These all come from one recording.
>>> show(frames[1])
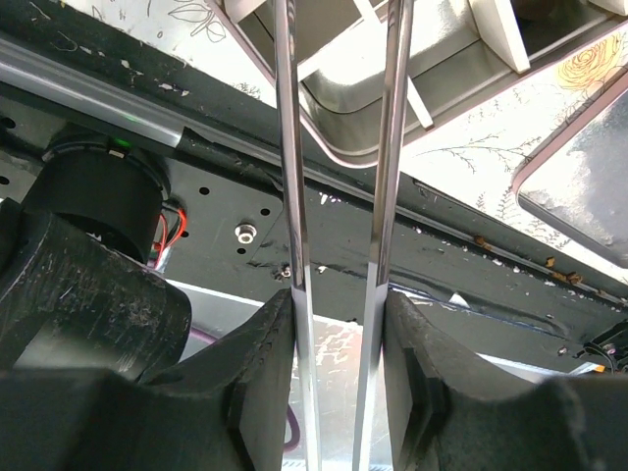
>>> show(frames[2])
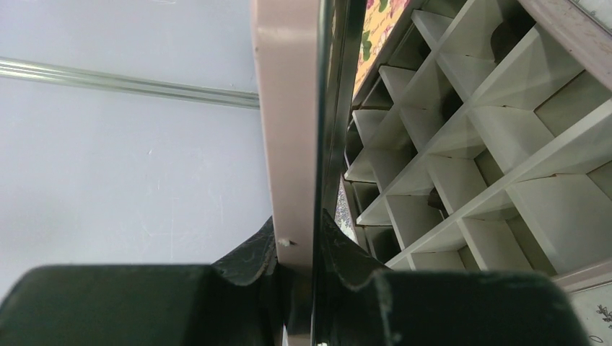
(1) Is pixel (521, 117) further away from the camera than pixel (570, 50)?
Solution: Yep.
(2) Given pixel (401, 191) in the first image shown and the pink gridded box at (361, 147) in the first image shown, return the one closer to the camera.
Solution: pink gridded box at (361, 147) in the first image shown
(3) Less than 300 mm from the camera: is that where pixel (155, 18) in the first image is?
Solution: Yep.
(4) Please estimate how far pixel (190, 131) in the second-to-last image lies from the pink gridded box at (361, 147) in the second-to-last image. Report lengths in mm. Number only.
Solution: 103
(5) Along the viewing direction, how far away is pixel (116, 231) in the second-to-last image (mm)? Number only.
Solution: 207
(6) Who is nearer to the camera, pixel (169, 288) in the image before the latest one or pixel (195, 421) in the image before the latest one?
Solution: pixel (195, 421) in the image before the latest one
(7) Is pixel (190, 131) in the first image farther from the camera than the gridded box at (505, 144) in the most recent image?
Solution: Yep.
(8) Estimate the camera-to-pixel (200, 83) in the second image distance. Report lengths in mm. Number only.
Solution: 831
